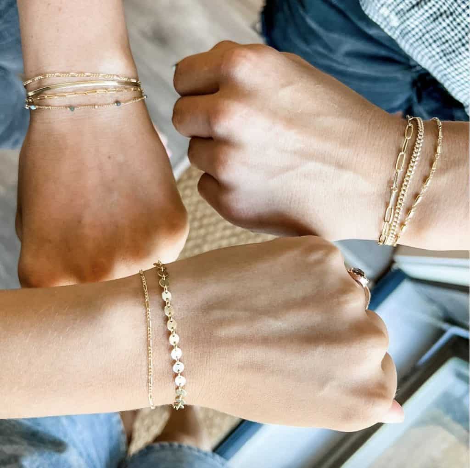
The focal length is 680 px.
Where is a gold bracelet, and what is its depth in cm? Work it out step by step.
Pixel: (172, 336)
Edges: (160, 262), (183, 407)
Span in the image = √((183 - 160)² + (407 - 262)²) = 147 px
Physical span ≈ 5.5 cm
Depth = focal length × physical span / span in the image = 680 × 5.5 / 147 = 25.4 cm
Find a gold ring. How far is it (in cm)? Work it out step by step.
Pixel: (361, 281)
Edges: (354, 268), (370, 303)
Span in the image = √((370 - 354)² + (303 - 268)²) = 38 px
Physical span ≈ 1.6 cm
Depth = focal length × physical span / span in the image = 680 × 1.6 / 38 = 28.6 cm
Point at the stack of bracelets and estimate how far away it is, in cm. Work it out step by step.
Pixel: (400, 192)
Edges: (388, 245), (433, 117)
Span in the image = √((433 - 388)² + (245 - 117)²) = 136 px
Physical span ≈ 5.6 cm
Depth = focal length × physical span / span in the image = 680 × 5.6 / 136 = 28.0 cm
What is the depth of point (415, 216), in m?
0.283
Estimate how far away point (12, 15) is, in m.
0.316
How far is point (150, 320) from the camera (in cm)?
25.2
